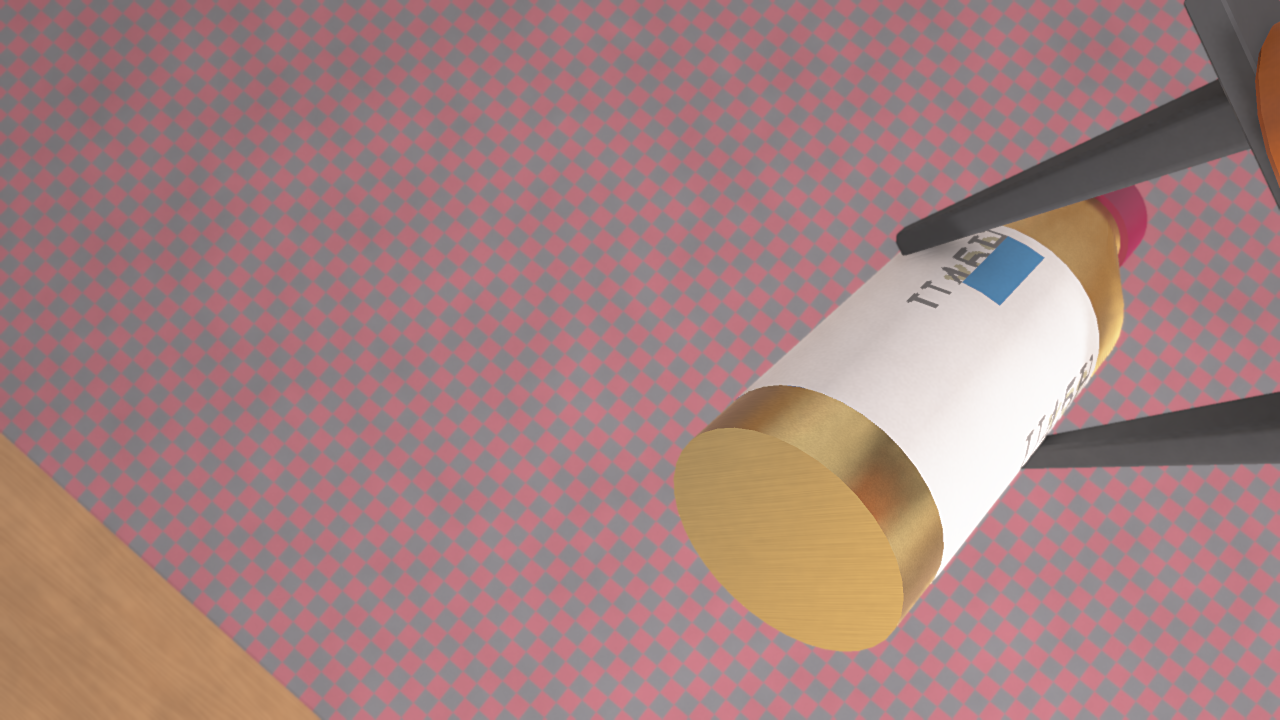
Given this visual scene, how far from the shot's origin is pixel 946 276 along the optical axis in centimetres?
23.8

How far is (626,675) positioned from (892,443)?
38.5 cm

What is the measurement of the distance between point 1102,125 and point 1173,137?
434 mm

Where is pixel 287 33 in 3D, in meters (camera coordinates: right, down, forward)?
(-0.188, -0.174, 0.615)

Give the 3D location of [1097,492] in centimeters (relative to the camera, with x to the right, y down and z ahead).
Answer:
(22.6, 6.5, 56.8)

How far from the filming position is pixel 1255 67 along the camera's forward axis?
0.181m

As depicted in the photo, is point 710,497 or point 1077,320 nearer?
point 710,497

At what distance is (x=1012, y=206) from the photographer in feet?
0.743

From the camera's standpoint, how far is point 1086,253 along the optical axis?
0.829 feet

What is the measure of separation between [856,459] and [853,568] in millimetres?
21

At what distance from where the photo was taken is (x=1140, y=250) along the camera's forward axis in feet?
1.922

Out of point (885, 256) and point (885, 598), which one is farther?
point (885, 256)

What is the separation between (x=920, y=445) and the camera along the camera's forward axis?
20.7 cm

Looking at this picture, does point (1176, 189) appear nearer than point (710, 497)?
No

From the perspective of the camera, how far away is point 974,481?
0.216 meters

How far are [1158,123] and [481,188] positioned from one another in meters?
0.439

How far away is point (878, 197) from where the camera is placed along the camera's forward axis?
23.35 inches
